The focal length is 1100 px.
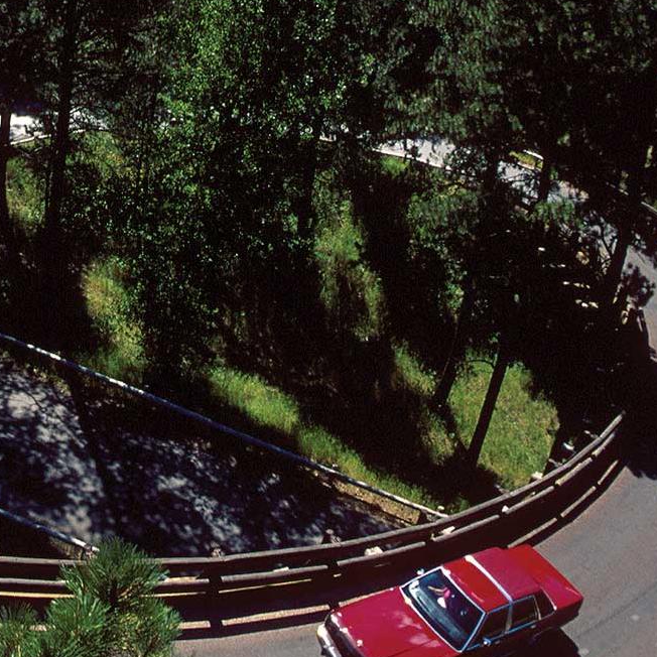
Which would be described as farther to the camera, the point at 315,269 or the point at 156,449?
the point at 315,269

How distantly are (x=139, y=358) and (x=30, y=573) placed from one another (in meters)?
15.3

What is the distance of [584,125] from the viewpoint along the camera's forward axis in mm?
26227

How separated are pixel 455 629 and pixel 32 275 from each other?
2098cm

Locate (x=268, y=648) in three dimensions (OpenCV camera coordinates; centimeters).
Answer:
(-97, 498, 1749)

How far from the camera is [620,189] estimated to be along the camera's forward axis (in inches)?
1142

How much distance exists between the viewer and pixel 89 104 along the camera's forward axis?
108ft

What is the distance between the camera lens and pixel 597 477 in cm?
2518

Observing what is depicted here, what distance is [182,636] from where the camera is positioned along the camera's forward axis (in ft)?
55.9

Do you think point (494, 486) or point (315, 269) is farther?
point (315, 269)

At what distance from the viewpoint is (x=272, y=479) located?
92.6 feet

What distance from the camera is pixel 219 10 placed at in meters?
30.1

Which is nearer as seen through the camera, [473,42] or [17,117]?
[473,42]

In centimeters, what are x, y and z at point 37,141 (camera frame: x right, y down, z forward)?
(-1055, -680, 3872)

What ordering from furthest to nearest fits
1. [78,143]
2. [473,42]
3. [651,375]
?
1. [78,143]
2. [651,375]
3. [473,42]

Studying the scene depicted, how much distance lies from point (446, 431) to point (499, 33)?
1222 centimetres

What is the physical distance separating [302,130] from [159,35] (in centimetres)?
527

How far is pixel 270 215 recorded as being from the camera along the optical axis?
28.7 meters

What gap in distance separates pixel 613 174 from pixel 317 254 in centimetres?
1394

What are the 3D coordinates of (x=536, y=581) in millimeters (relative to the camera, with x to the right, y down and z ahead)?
(3322, 4094, 18735)

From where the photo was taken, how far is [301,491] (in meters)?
28.0

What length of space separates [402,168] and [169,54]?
14.7 m

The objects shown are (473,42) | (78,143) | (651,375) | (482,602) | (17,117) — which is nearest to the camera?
(482,602)
